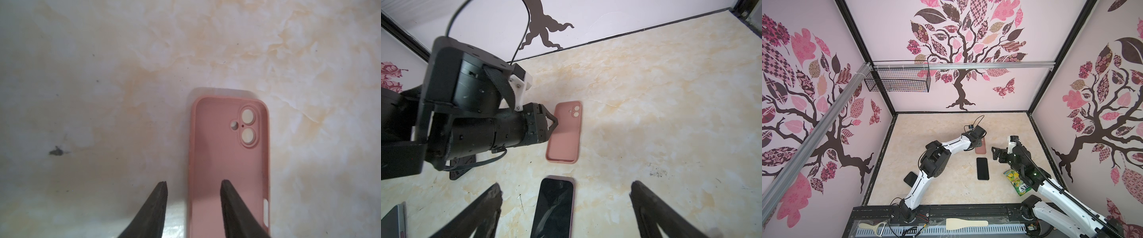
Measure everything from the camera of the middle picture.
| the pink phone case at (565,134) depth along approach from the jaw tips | 8 inches |
